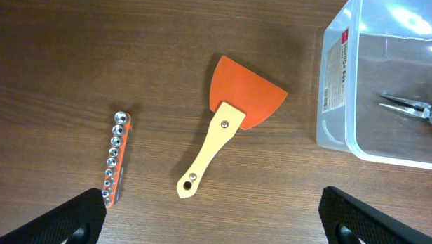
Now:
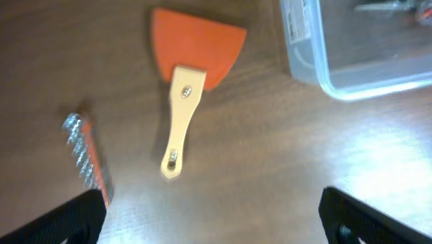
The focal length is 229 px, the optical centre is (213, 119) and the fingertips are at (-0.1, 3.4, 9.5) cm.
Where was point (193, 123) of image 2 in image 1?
[220, 154]
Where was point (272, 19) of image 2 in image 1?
[310, 92]
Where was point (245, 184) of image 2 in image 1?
[248, 230]
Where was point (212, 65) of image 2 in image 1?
[251, 111]
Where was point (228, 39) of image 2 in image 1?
[271, 96]
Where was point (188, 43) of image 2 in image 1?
[238, 88]
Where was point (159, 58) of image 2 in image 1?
[211, 92]
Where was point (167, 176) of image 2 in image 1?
[180, 194]
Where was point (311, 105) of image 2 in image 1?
[327, 173]
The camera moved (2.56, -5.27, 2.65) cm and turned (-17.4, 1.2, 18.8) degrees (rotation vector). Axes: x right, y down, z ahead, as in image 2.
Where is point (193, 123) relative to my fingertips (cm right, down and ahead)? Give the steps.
Match in image 1: (220, 154)
Lens distortion: small
Without the rotation = (220, 154) rotated by (17.4, -1.2, -18.8) degrees = (215, 82)
Parallax in y = 82 - 123 = -41 px
Pixels from centre = 82 - 119 = -37 px
Depth = (focal length * move down - pixels from centre * move ahead) / parallax = (229 * (-5.27) - (-37) * 2.65) / (-41) = (-1206.83 - (-98.05)) / (-41) = -1108.78 / (-41) = 27.0 cm
Right of the camera = (x - centre x) * depth / focal length = (193 - 213) * 27.0 / 229 = -2.4 cm
Down from the camera = (y - centre y) * depth / focal length = (123 - 119) * 27.0 / 229 = 0.5 cm
Offset = (right, down, depth) - fingertips = (-2.4, 0.5, 27.0) - (-0.1, 3.4, 9.5) = (-2.3, -2.9, 17.5) cm
Between the fingers? no
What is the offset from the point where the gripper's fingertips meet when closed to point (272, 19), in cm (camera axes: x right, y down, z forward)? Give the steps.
Match in image 1: (310, 92)
Lens distortion: small
Without the rotation = (310, 92) rotated by (17.4, -1.2, -18.8) degrees = (287, -15)
Parallax in y = -15 - 19 = -34 px
Pixels from centre = -15 - 119 = -134 px
Depth = (focal length * move down - pixels from centre * move ahead) / parallax = (229 * (-5.27) - (-134) * 2.65) / (-34) = (-1206.83 - (-355.1)) / (-34) = -851.73 / (-34) = 25.1 cm
Right of the camera = (x - centre x) * depth / focal length = (272 - 213) * 25.1 / 229 = 6.5 cm
Down from the camera = (y - centre y) * depth / focal length = (19 - 119) * 25.1 / 229 = -11.0 cm
Offset = (right, down, depth) - fingertips = (6.5, -11.0, 25.1) - (-0.1, 3.4, 9.5) = (6.6, -14.4, 15.6) cm
Between the fingers? no
